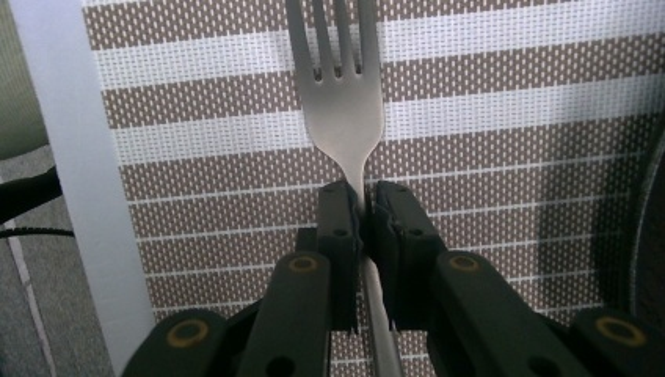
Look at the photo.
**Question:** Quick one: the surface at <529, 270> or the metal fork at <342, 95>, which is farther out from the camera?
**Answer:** surface at <529, 270>

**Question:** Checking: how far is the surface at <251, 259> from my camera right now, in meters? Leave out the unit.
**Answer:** 0.113

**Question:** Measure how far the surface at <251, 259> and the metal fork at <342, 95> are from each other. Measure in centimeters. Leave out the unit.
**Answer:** 6.1

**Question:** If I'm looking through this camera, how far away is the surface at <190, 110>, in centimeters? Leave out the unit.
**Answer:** 10.2

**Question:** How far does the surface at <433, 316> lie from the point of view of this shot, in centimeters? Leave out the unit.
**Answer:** 7.0

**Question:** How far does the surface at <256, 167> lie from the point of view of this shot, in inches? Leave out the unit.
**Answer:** 4.2

